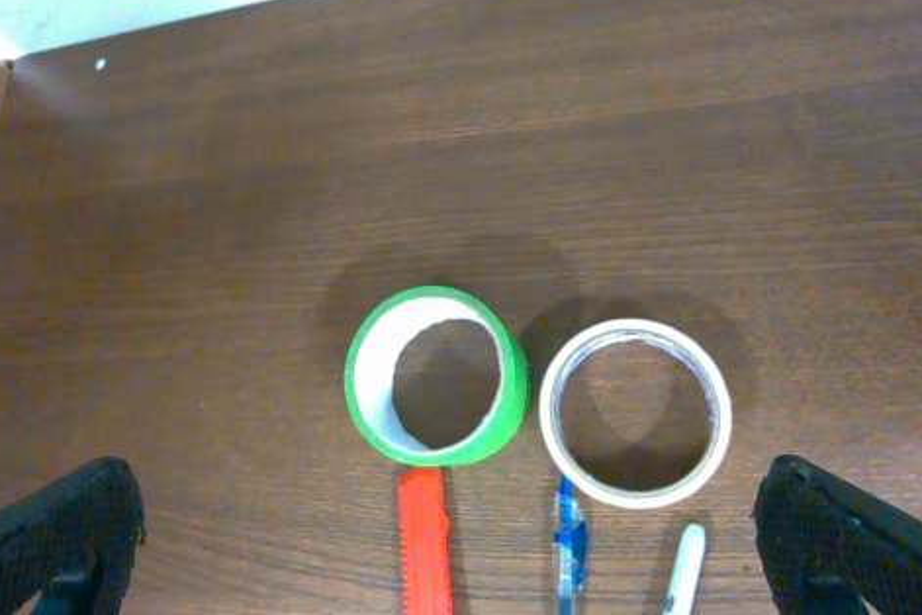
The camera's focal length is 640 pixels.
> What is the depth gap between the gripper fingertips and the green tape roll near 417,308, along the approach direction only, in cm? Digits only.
23.3
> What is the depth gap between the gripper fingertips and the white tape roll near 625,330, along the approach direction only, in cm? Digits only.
20.9
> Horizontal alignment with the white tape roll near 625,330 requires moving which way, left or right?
right
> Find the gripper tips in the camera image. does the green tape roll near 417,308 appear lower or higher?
higher
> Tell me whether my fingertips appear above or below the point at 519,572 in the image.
above
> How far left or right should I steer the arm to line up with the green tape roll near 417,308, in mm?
left 20
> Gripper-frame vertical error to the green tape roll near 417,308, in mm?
down 103
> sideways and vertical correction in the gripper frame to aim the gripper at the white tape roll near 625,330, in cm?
right 8.9, down 10.3
